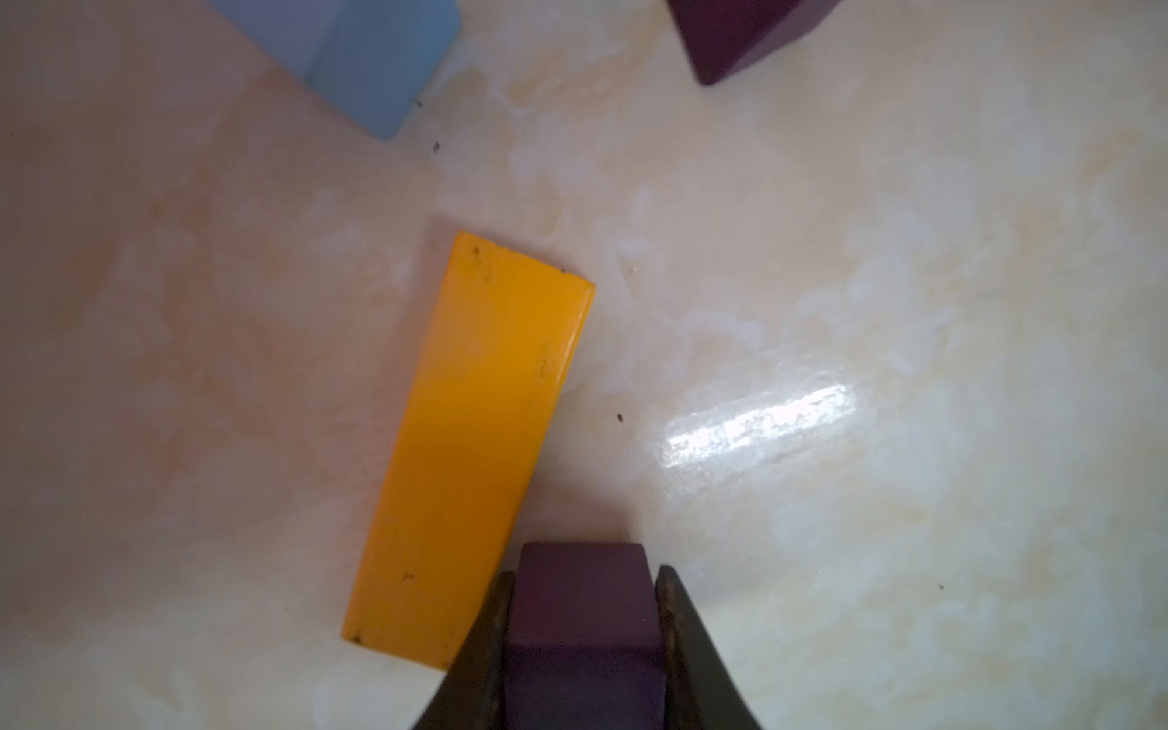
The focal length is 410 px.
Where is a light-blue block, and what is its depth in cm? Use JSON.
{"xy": [362, 49], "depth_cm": 7.0}
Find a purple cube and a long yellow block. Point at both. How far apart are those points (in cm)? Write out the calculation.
Purple cube: at (586, 645), depth ≈ 7.2 cm
Long yellow block: at (513, 308), depth ≈ 8.3 cm
Difference across the image ≈ 5.9 cm
Depth difference = 8.3 - 7.2 = 1.1 cm
Total distance = √(difference across the image² + depth difference²) = √(5.9² + 1.1²) = 6.0 cm
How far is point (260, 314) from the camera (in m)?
0.096
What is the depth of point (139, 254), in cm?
9.3
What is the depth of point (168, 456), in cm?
10.2
